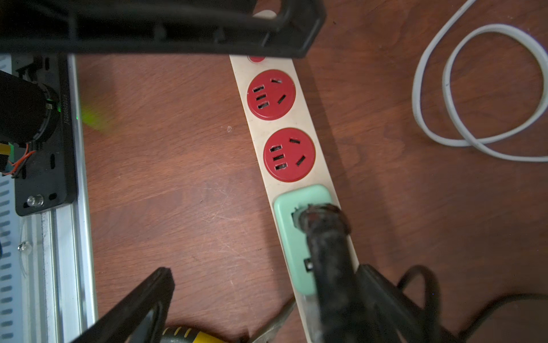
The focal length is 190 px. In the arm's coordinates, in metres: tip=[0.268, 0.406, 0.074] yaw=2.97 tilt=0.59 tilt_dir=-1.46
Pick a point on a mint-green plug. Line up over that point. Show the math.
Mint-green plug: at (291, 226)
Where the gripper would land: (280, 243)
Error right in the image ≈ 0.012 m
Error up in the image ≈ 0.021 m
Image right, in the arm's axes = (cos(yaw), sin(yaw)) = (cos(2.97), sin(2.97)) = (-0.985, 0.171)
Image up, in the arm's axes = (-sin(yaw), cos(yaw)) = (-0.171, -0.985)
Move = error right × image right + error up × image up = 0.012 × (-0.985, 0.171) + 0.021 × (-0.171, -0.985) = (-0.015, -0.019) m
New position = tip + move = (0.268, 0.406) + (-0.015, -0.019) = (0.253, 0.387) m
Length of the move = √((-0.015)² + (-0.019)²) = 0.024 m
Lined up before moving (within 0.02 m)? 0.024 ≥ 0.02, so no
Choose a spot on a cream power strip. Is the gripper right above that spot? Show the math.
Cream power strip: at (298, 125)
Where the gripper would land: (280, 243)
Error right in the image ≈ 0.015 m
Error up in the image ≈ 0.081 m
Image right, in the arm's axes = (cos(yaw), sin(yaw)) = (cos(2.97), sin(2.97)) = (-0.985, 0.171)
Image up, in the arm's axes = (-sin(yaw), cos(yaw)) = (-0.171, -0.985)
Move = error right × image right + error up × image up = 0.015 × (-0.985, 0.171) + 0.081 × (-0.171, -0.985) = (-0.029, -0.077) m
New position = tip + move = (0.268, 0.406) + (-0.029, -0.077) = (0.239, 0.329) m
Length of the move = √((-0.029)² + (-0.077)²) = 0.082 m
Lined up (within 0.02 m)? 0.082 ≥ 0.02, so no
